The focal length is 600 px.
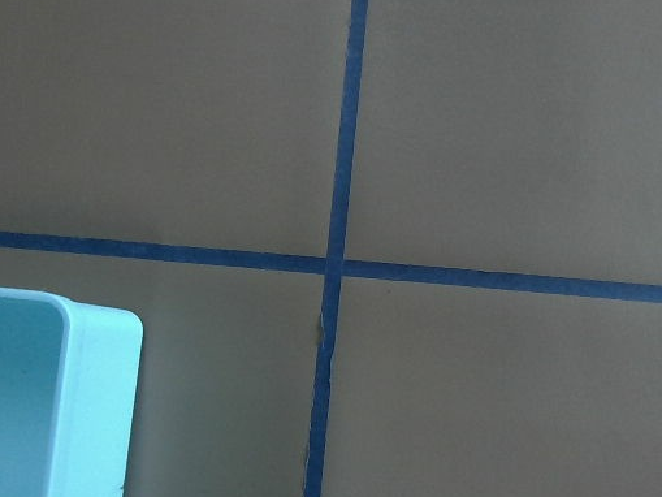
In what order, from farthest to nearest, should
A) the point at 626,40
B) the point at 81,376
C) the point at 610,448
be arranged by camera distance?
the point at 626,40, the point at 610,448, the point at 81,376

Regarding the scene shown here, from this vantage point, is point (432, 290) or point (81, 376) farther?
point (432, 290)

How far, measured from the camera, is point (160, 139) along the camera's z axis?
38.7 centimetres

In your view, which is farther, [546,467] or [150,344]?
[150,344]

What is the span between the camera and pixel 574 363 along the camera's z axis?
1.150ft

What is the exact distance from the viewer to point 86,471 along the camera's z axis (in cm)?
30.3

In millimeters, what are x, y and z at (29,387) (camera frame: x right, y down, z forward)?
(-185, 85, 374)

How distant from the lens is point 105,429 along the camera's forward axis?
324 millimetres

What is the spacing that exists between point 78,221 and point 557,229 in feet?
0.975

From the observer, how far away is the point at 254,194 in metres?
0.378

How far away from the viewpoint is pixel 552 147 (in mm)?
364

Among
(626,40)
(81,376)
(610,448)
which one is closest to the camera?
(81,376)

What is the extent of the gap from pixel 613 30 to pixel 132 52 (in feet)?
0.995

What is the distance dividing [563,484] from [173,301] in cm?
25.8

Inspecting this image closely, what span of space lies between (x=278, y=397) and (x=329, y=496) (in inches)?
2.58

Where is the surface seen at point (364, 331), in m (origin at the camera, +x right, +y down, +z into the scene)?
(0.021, 0.050, 0.363)

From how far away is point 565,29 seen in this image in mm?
371

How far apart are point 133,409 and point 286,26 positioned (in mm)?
257

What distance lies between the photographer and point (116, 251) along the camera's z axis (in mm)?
382

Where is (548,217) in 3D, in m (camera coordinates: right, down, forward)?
(0.132, -0.019, 0.360)

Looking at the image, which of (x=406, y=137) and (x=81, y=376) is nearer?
(x=81, y=376)

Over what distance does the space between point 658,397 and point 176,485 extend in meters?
0.292

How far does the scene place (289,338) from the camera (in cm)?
36.7
